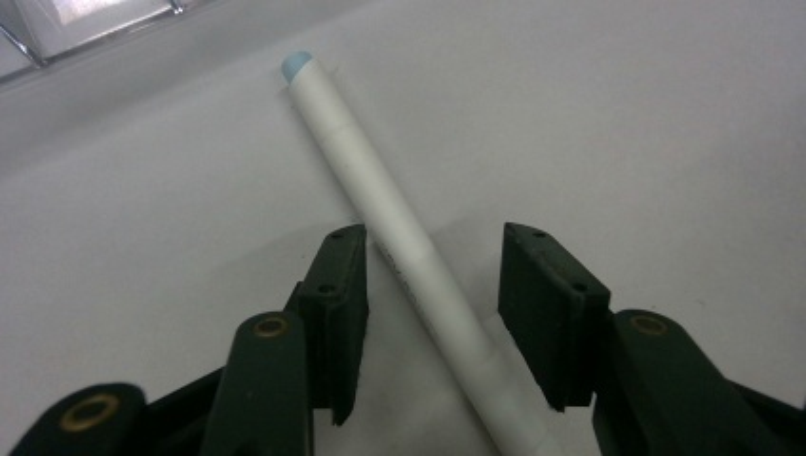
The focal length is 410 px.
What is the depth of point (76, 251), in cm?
10.8
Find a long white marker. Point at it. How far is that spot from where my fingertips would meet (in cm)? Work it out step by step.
Where the fingertips would meet: at (438, 255), depth: about 11.4 cm
Long white marker: at (510, 413), depth: about 8.5 cm
Forward = object depth - fingertip depth = 8.5 - 11.4 = -2.9 cm
Right of the fingertips: about 1.3 cm
Down from the fingertips: about 3.1 cm
Distance = sqrt(forward^2 + right^2 + down^2) = sqrt((-2.9)^2 + 1.3^2 + 3.1^2) = 4.4 cm
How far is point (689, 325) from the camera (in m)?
0.12
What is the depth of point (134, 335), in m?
0.10
